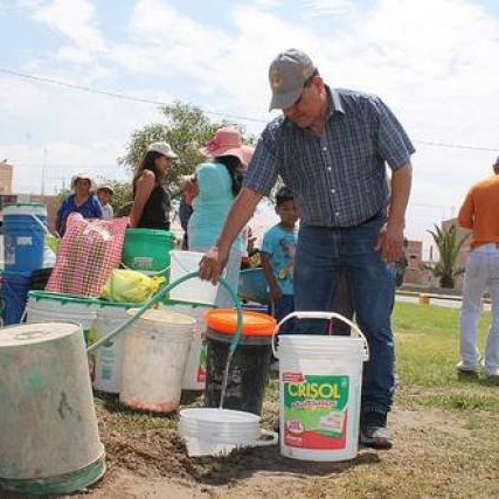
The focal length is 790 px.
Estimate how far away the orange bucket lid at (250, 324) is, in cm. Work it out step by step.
Edge pixels: (204, 320), (276, 325)
Physical size ≈ 38.4 cm
Size in the image = √((276 - 204)² + (325 - 320)²) = 72 px
Depth = focal length × physical size / size in the image = 790 × 38.4 / 72 = 421.3 cm
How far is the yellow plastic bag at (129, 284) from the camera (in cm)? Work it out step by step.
Edge pixels: (106, 281), (158, 290)
Physical size ≈ 32.9 cm
Size in the image = √((158 - 106)² + (290 - 281)²) = 53 px
Depth = focal length × physical size / size in the image = 790 × 32.9 / 53 = 490.4 cm
